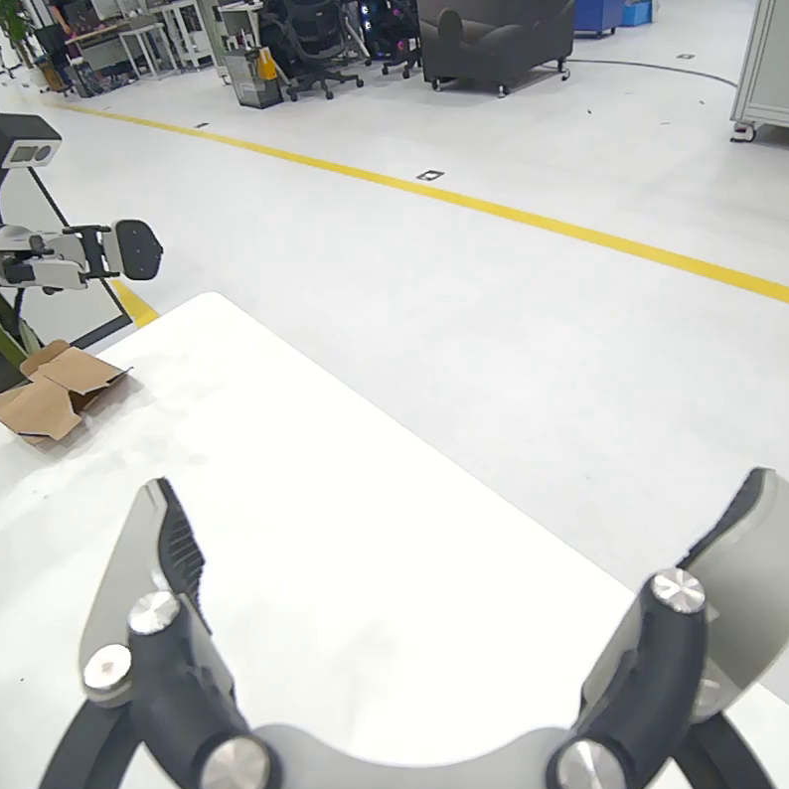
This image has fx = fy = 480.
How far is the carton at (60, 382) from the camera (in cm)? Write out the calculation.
Physical size ≈ 13.6 cm
Opposite edges: (13, 432), (89, 353)
Size in the image = sqrt((89 - 13)^2 + (432 - 353)^2) = 110 px
Depth = focal length * physical size / size in the image = 480 * 13.6 / 110 = 59.3 cm
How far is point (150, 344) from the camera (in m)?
0.675
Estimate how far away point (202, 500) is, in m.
0.498
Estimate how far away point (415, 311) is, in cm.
170.7
